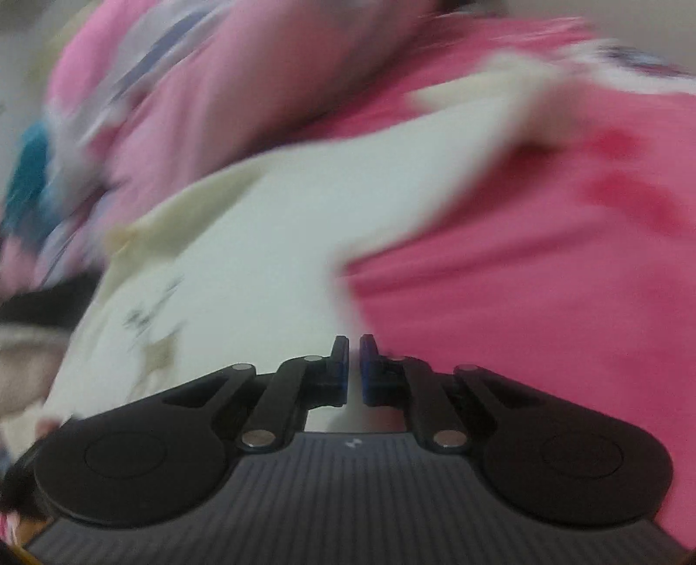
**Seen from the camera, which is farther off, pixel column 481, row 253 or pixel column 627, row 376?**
pixel column 481, row 253

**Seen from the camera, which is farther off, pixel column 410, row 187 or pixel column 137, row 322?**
pixel column 137, row 322

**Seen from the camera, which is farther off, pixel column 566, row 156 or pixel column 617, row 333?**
pixel column 566, row 156

